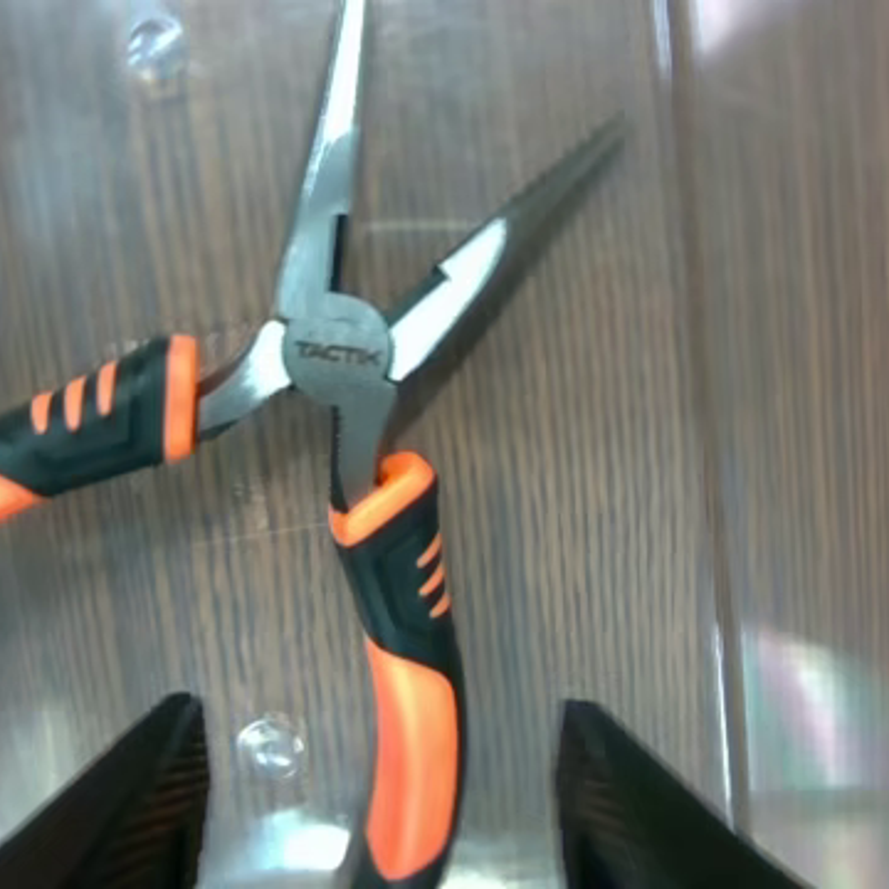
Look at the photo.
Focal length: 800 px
Prompt: At what distance from the camera does the orange-and-black tool handle at (104,428) appear?
Response: 107 mm

Prompt: Is the orange-and-black tool handle at (104,428) on the gripper's line, within 20 mm?
Response: no

